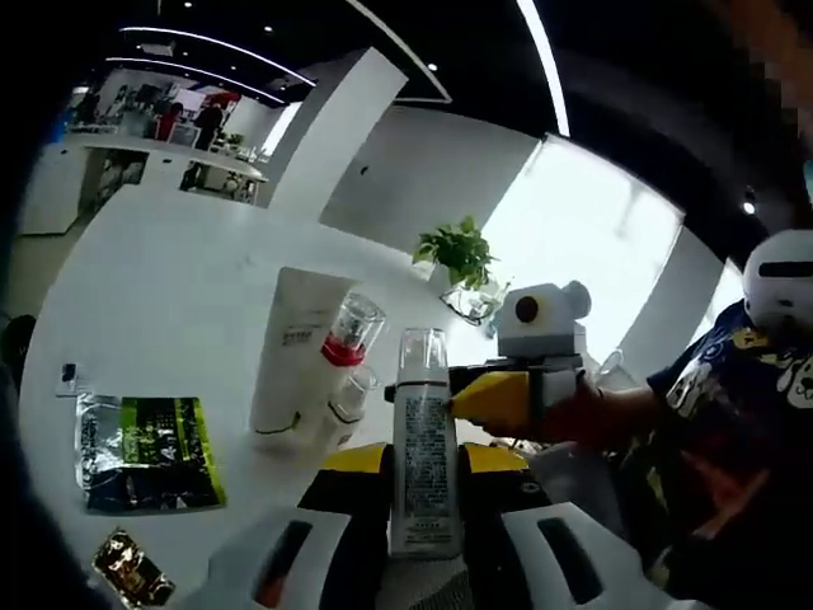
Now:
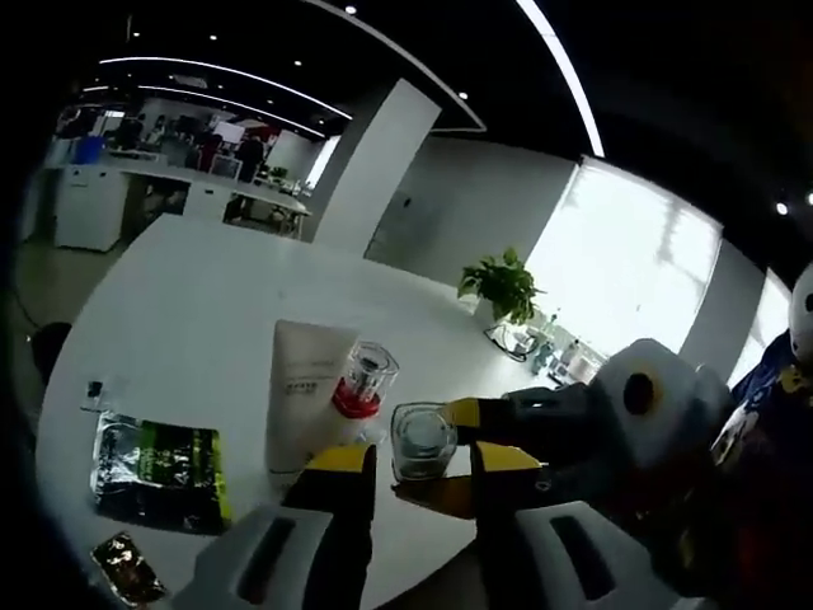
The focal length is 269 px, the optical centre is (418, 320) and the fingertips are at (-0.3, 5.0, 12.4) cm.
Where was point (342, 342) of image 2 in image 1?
[337, 290]
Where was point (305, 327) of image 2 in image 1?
[305, 274]
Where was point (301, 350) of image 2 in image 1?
[300, 297]
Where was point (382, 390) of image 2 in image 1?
[369, 338]
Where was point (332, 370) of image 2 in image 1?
[325, 318]
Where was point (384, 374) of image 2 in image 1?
[372, 322]
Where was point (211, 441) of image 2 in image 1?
[193, 410]
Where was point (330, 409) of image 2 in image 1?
[320, 359]
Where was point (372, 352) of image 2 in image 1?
[360, 303]
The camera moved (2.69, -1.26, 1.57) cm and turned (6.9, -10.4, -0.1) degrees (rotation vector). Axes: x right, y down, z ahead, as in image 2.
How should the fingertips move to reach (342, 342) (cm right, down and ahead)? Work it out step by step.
Match in image 1: (337, 290)
Lens distortion: small
With the camera's turn undone = (337, 290) rotated by (-6.9, 10.4, 0.1) degrees = (388, 323)
Shift in x = 388 - 342 = 46 px
Pixels from centre = 388 - 418 = -30 px
Depth = (focal length · move right - pixels from centre · move ahead) / shift = (269 · 2.69 - (-30) · 1.57) / 46 = (723.61 - (-47.1)) / 46 = 770.71 / 46 = 16.8 cm
Right of the camera ≈ -4.9 cm
Down from the camera ≈ 1.4 cm
From the fingertips = (right, down, depth) - fingertips = (-4.9, 1.4, 16.8) - (-0.3, 5.0, 12.4) = (-4.6, -3.6, 4.4) cm
If I closed now, would that point be between the fingertips? no
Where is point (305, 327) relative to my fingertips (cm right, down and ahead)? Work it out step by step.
Match in image 1: (305, 274)
Lens distortion: small
With the camera's turn undone = (305, 274) rotated by (-6.9, 10.4, 0.1) degrees = (360, 308)
Shift in x = 360 - 305 = 55 px
Pixels from centre = 360 - 418 = -58 px
Depth = (focal length · move right - pixels from centre · move ahead) / shift = (269 · 2.69 - (-58) · 1.57) / 55 = (723.61 - (-91.06)) / 55 = 814.67 / 55 = 14.8 cm
Right of the camera ≈ -6.7 cm
Down from the camera ≈ 0.4 cm
From the fingertips = (right, down, depth) - fingertips = (-6.7, 0.4, 14.8) - (-0.3, 5.0, 12.4) = (-6.4, -4.6, 2.4) cm
If I closed now, would that point be between the fingertips? no
